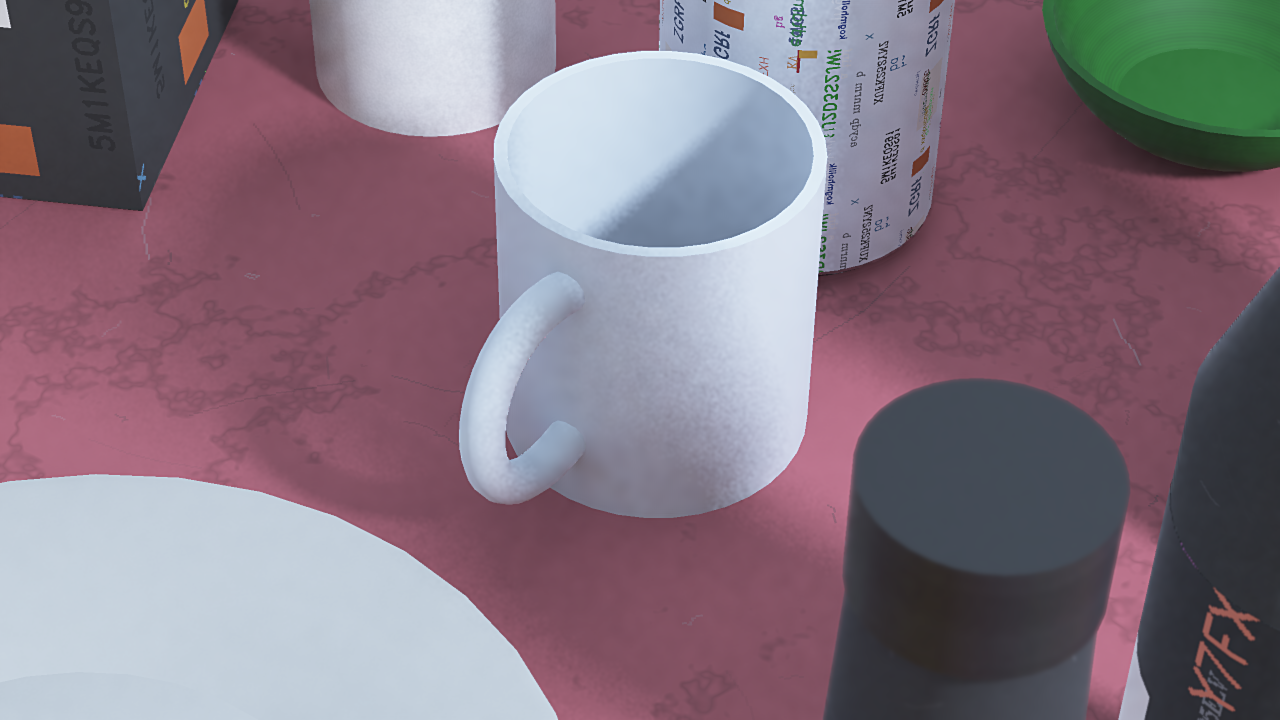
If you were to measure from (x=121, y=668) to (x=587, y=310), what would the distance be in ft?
0.420

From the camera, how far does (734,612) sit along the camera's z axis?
0.561 meters

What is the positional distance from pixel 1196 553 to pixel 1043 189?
10.65 inches

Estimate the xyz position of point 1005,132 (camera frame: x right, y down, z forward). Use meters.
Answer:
(0.102, -0.063, 0.693)

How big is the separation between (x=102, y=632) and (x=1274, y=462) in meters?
0.270

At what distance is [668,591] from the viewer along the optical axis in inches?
22.28

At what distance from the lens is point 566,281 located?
53.8cm

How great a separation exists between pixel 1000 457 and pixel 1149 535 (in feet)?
1.050

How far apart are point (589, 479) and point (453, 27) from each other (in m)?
0.150

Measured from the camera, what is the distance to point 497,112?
0.690 m

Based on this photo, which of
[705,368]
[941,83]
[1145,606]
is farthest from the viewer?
[941,83]

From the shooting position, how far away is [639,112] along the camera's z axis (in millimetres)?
591

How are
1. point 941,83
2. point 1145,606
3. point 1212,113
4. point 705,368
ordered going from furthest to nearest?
point 1212,113 → point 941,83 → point 705,368 → point 1145,606

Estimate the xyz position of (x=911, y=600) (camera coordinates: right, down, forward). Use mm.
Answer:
(29, 26, 266)

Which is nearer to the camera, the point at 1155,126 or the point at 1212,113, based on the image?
the point at 1155,126

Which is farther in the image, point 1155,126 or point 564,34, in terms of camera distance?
point 564,34

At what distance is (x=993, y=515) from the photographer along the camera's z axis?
265mm

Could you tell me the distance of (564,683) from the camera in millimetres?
546

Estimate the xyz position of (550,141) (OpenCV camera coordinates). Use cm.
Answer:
(-2.1, -5.1, 58.3)

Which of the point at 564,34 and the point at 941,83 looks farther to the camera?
the point at 564,34

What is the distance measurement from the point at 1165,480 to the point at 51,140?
0.978 ft

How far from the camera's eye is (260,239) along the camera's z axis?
65.6 cm

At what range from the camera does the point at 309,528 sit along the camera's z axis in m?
0.556
